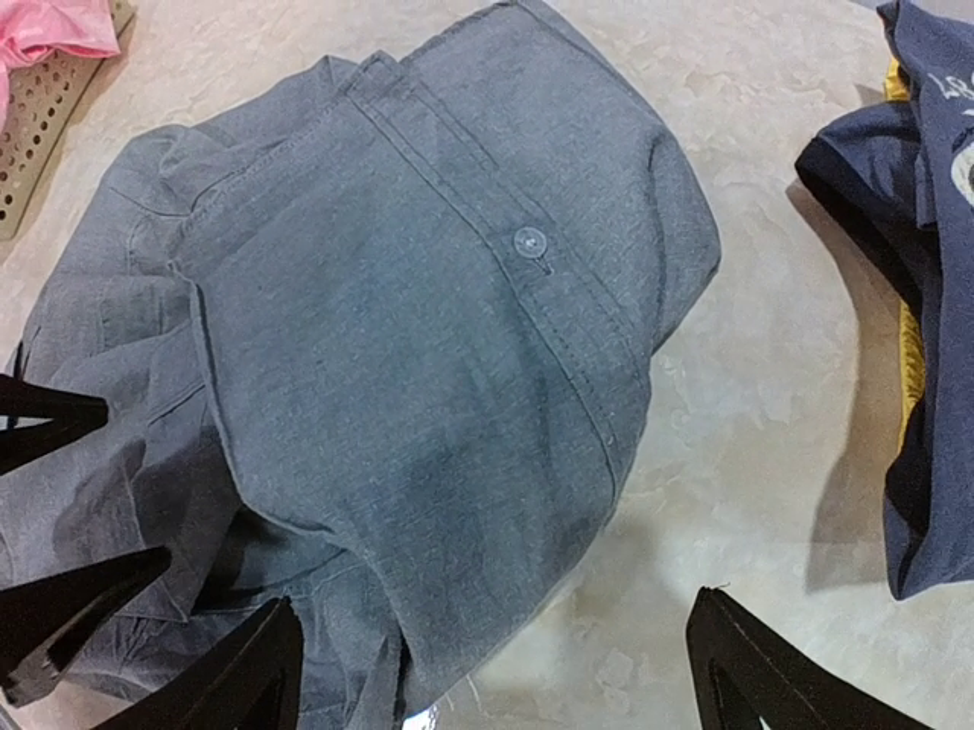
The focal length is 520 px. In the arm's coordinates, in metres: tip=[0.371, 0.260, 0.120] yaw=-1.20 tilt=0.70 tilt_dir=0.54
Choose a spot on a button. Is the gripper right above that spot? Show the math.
Button: pixel (528, 239)
Going straight down, the gripper lands at: (521, 584)
Offset right in the image ≈ 0.006 m
Offset up in the image ≈ 0.112 m
Image right, in the arm's axes = (cos(yaw), sin(yaw)) = (cos(-1.20), sin(-1.20)) = (0.362, -0.932)
Image up, in the arm's axes = (-sin(yaw), cos(yaw)) = (0.932, 0.362)
Move = offset right × image right + offset up × image up = 0.006 × (0.362, -0.932) + 0.112 × (0.932, 0.362) = (0.107, 0.035) m
New position = tip + move = (0.371, 0.260) + (0.107, 0.035) = (0.478, 0.295) m
Distance to move = √(0.107² + 0.035²) = 0.113 m
Lined up (within 0.02 m)? 0.113 ≥ 0.02, so no
